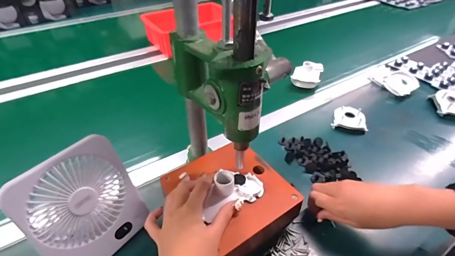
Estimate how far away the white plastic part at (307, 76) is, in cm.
71.7
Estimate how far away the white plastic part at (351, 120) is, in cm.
59.7
